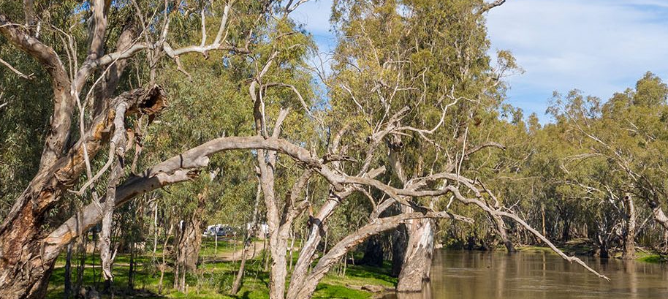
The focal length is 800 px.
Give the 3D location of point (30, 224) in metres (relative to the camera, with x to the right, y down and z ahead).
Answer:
(-5.53, 1.37, 14.98)

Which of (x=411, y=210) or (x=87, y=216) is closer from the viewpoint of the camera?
(x=87, y=216)

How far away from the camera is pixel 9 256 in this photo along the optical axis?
1484 cm

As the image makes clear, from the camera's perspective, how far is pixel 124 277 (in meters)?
33.0

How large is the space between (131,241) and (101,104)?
11.3 meters

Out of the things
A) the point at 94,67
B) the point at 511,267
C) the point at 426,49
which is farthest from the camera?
the point at 511,267

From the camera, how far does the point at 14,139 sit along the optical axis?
20.1m

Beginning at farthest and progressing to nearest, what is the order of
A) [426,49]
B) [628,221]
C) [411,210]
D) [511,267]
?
[628,221], [511,267], [426,49], [411,210]

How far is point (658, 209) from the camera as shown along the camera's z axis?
5498 cm

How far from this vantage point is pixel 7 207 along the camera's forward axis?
70.4 feet

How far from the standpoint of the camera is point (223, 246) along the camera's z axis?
5726 centimetres

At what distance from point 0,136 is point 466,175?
21.3 metres

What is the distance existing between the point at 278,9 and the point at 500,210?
1319 cm

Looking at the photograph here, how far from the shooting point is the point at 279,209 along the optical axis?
106ft

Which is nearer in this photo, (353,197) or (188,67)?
(188,67)

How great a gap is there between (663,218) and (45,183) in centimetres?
4911

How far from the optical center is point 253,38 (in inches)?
1006

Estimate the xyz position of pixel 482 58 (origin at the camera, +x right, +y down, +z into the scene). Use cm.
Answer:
(747, -454, 3947)

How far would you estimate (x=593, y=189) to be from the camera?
57.8m

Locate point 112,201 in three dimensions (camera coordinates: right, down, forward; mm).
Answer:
(-3562, 834, 13128)

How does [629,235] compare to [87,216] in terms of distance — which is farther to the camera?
[629,235]

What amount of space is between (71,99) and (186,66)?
59.8ft

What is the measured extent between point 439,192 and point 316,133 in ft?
45.7
